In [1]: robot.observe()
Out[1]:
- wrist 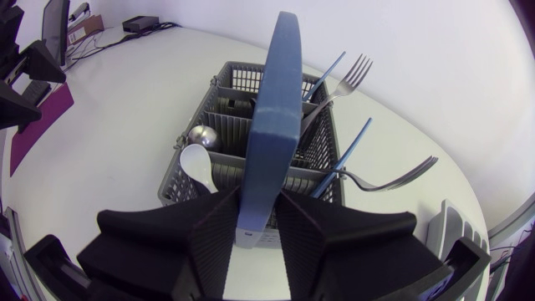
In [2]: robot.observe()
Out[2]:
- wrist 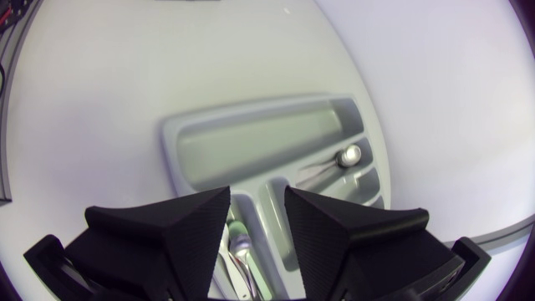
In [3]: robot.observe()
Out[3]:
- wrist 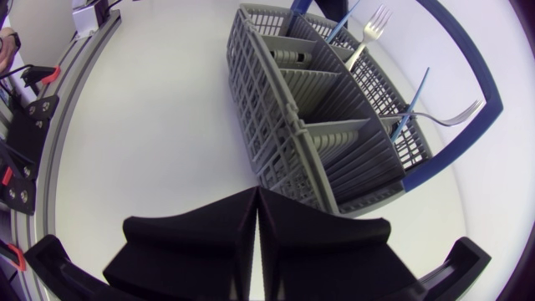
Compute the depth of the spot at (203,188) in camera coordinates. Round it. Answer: 19cm
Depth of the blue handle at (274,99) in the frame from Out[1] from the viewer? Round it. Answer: 7cm
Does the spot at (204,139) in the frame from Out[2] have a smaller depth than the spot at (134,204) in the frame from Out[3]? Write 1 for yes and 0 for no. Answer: 0
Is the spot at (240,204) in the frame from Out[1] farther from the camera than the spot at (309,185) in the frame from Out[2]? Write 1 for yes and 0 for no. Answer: 0
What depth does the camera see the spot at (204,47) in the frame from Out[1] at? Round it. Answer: 55cm
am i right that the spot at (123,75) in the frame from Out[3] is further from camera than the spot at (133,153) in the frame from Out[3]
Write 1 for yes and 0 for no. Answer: 1
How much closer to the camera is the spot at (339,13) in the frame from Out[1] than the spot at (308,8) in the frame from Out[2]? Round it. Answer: 13cm
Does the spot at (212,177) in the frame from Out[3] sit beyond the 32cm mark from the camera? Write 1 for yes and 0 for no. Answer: 0
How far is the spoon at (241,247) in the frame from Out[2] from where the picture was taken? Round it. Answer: 19cm
